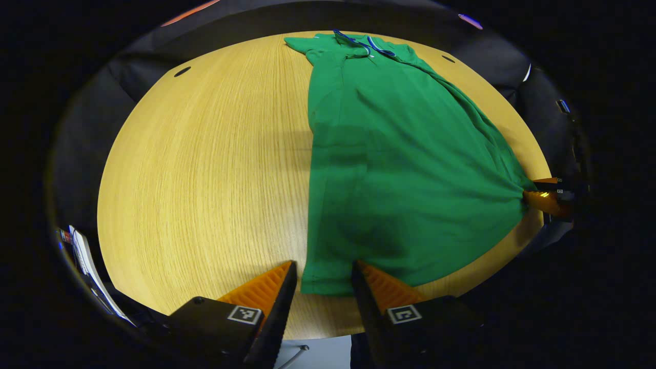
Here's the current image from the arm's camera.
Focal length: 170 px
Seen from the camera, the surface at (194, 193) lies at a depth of 0.140m.
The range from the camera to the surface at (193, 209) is 0.135m.
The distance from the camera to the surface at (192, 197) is 0.139m.
